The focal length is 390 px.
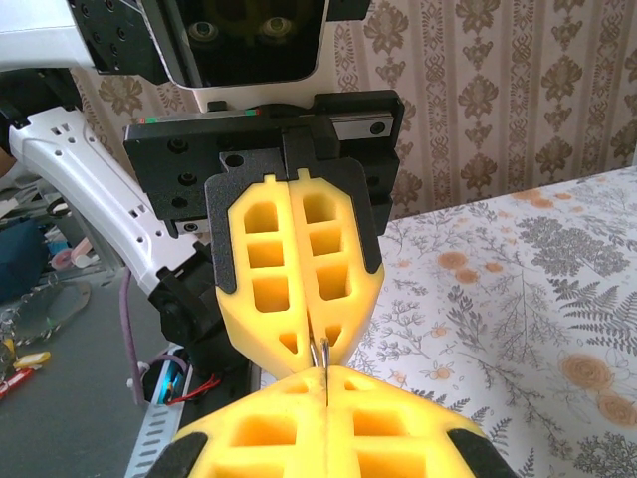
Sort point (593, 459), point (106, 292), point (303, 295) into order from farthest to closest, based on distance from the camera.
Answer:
point (106, 292)
point (593, 459)
point (303, 295)

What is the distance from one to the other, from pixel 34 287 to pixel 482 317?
77.8 cm

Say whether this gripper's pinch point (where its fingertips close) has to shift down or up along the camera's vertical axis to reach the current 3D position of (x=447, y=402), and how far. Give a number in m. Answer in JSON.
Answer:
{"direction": "down", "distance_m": 0.120}

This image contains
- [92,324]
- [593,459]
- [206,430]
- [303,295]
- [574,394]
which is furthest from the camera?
[92,324]

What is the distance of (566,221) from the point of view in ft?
1.853

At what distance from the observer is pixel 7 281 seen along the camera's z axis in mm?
687

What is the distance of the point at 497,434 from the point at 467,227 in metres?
0.341

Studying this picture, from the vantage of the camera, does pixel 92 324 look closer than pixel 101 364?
No

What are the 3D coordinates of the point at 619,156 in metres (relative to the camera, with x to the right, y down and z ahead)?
(0.566, -0.155, 0.728)

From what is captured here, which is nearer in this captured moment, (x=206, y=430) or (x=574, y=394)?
(x=206, y=430)

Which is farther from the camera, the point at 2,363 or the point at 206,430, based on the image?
the point at 2,363

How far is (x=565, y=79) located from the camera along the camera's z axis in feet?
2.127

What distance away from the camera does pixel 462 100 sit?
65.3cm

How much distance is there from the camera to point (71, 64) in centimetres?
26.6

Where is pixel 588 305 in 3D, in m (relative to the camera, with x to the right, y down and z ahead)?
(0.298, 0.074, 0.429)

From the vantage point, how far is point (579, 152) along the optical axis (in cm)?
71.9

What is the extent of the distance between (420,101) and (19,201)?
4.054 ft

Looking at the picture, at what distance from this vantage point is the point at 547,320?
16.67 inches

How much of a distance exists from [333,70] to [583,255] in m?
0.494

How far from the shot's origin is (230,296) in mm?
111

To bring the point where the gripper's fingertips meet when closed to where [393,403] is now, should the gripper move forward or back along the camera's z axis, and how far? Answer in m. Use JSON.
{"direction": "back", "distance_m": 0.021}

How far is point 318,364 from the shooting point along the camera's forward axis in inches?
4.25

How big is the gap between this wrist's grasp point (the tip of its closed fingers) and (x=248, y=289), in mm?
36

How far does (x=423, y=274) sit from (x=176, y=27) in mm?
484

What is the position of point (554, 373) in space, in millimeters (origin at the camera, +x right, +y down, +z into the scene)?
(223, 129, 368)

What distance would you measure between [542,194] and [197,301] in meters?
0.572

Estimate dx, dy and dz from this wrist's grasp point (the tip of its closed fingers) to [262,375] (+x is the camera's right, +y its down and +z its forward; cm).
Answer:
(-6.9, 12.1, 34.8)
